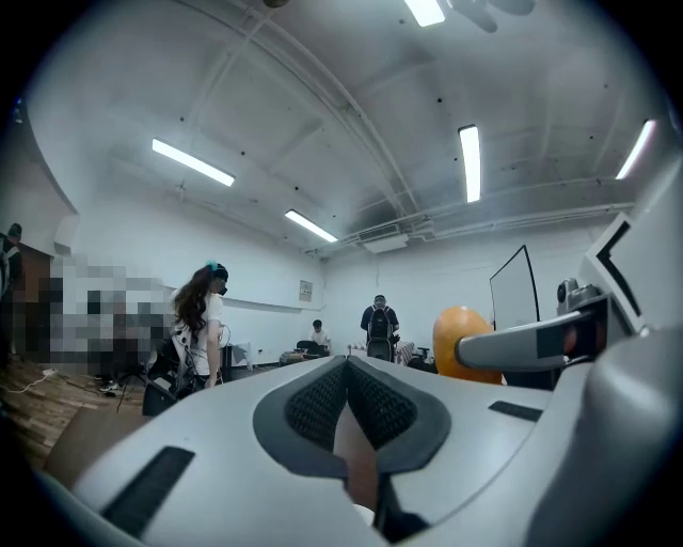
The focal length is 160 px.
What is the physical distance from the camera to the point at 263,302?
355.6 cm

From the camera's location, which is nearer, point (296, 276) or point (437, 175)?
point (437, 175)

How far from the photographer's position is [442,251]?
3.391 metres

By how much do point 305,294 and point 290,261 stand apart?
1038 mm

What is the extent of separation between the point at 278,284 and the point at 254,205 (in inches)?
77.35

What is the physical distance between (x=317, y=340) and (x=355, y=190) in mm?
3356

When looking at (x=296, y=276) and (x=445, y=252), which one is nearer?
(x=445, y=252)

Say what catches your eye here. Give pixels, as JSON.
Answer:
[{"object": "fruit", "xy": [453, 325]}]

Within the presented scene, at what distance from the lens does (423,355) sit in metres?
2.741

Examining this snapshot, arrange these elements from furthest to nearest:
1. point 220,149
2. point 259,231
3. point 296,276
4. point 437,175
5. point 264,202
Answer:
point 296,276 → point 259,231 → point 264,202 → point 437,175 → point 220,149

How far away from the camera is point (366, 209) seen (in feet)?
11.329

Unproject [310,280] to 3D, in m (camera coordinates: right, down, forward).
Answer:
(-1.034, 0.155, 4.756)

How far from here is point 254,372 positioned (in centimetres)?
285.5

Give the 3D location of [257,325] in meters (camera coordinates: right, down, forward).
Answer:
(-2.011, 1.159, 3.398)

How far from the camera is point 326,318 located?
4.773 metres

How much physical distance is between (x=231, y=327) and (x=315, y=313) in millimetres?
2387

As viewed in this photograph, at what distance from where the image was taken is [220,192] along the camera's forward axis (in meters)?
2.563

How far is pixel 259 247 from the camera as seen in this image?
365.3cm
